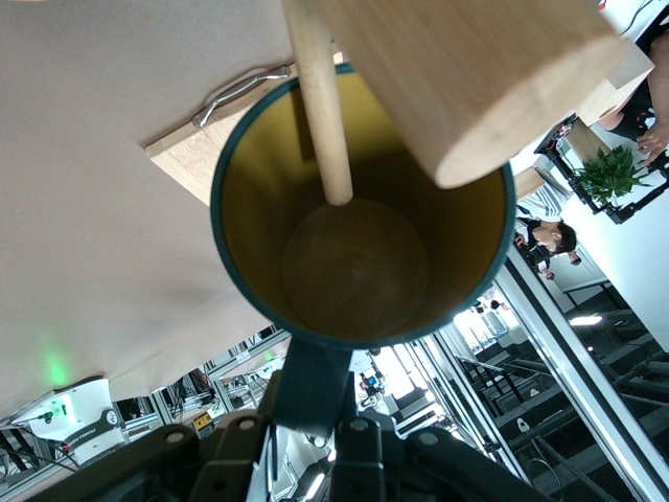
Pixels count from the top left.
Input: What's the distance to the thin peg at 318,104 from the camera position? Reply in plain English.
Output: I'd say 0.117 m.
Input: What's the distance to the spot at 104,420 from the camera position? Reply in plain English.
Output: I'd say 1.050 m.
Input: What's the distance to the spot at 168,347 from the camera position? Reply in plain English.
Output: I'd say 1.218 m.
